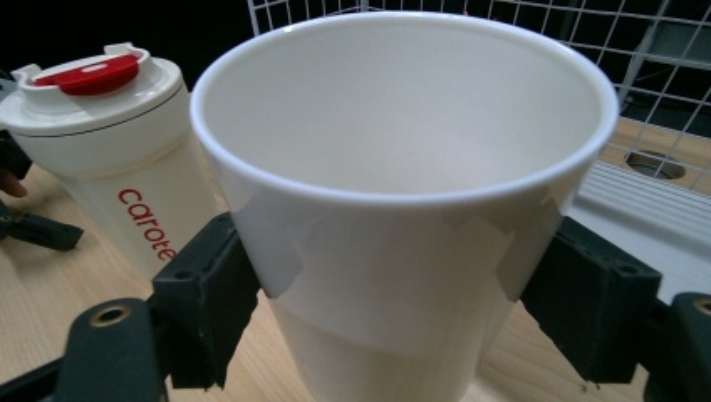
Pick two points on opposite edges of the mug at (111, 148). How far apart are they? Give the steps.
Actual span: about 9.2 cm
Opposite edges: (67, 190), (183, 81)
Span in pixels = sqrt((183 - 67)^2 + (190 - 81)^2) = 159 px
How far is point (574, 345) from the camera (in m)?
0.075
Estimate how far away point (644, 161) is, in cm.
35.9
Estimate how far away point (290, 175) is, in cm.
9.8
